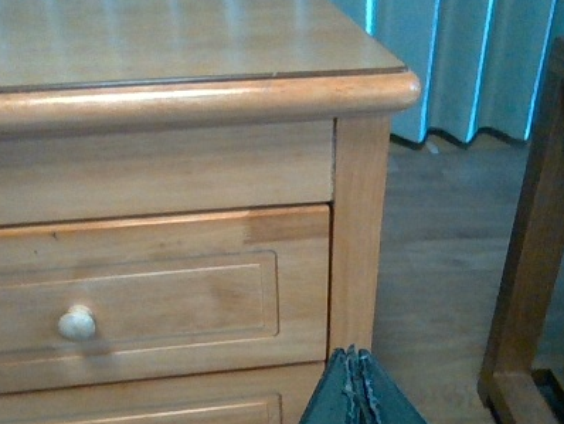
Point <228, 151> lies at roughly 37.0cm from the camera.
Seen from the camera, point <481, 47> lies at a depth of 144.7cm.
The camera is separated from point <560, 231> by 62.0cm.
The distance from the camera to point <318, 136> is 37.3cm.
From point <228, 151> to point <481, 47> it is 126.5cm.
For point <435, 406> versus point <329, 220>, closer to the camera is point <329, 220>.
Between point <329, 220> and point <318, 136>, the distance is 6.9cm.
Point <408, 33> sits 142.0cm from the camera.
